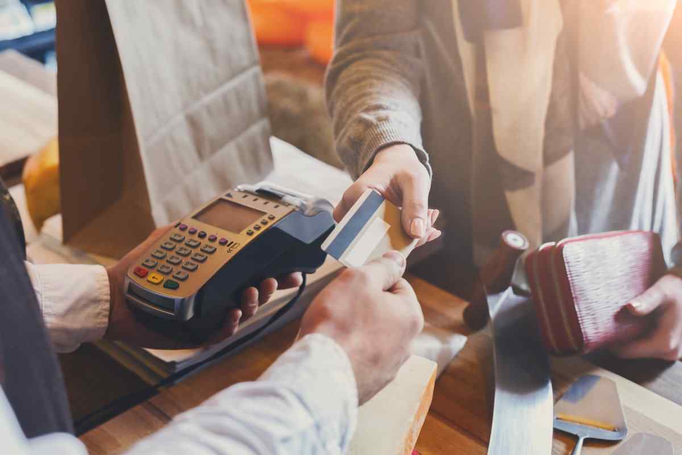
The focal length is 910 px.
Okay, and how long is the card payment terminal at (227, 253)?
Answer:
20.0 cm
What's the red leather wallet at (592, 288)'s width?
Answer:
11.3 cm
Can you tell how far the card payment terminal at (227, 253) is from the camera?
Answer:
79.0 cm
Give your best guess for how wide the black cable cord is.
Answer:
0.7 cm
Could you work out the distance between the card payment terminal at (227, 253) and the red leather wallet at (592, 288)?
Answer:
33.5 cm
